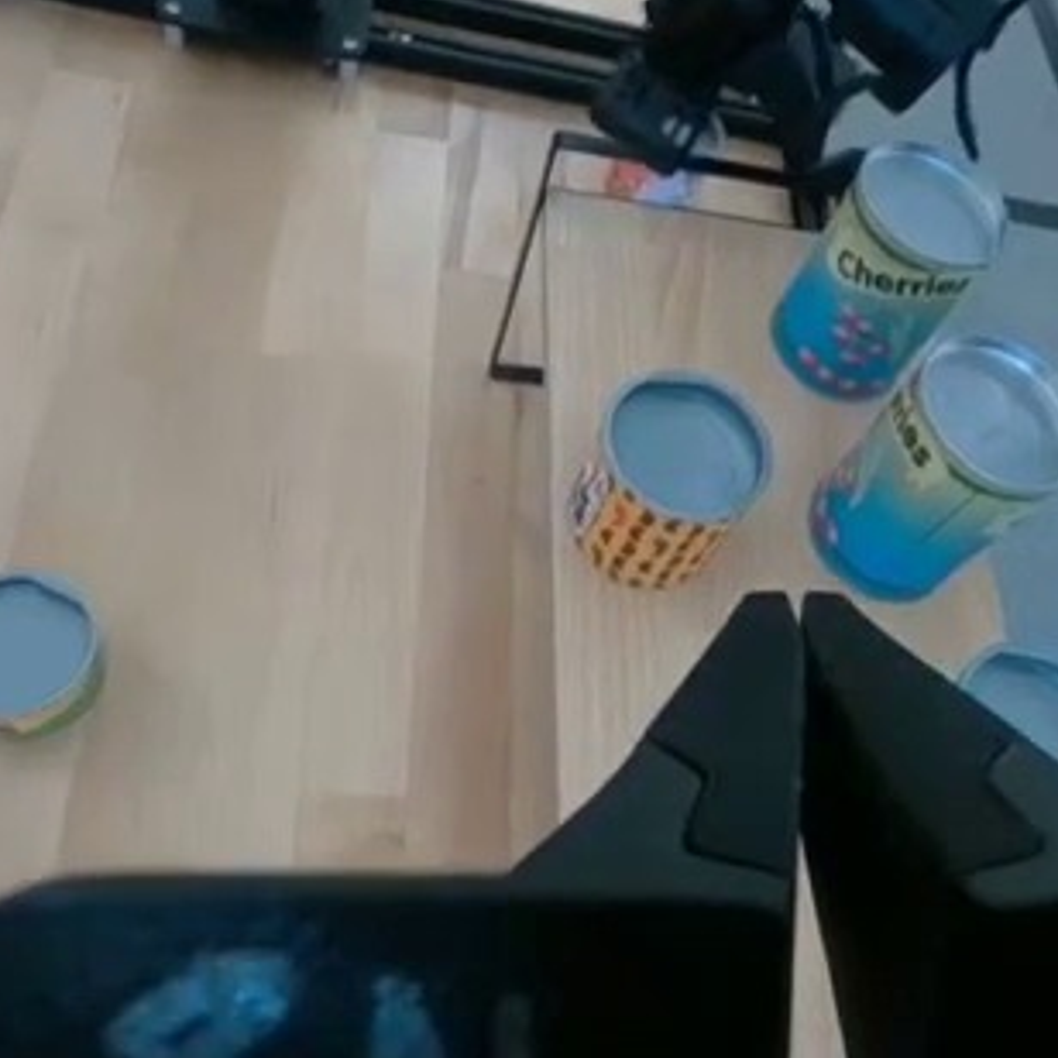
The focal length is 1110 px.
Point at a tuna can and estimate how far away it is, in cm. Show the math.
Position in the image: (678, 475)
Endpoints: (599, 564), (731, 388)
Size in the image = sqrt((731 - 599)^2 + (564 - 388)^2) = 220 px
Physical size: about 8.4 cm
Distance = focal length * physical size / size in the image = 1110 * 8.4 / 220 = 42.4 cm
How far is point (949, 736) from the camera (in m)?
0.08
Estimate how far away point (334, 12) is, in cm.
72.3
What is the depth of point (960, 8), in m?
0.52
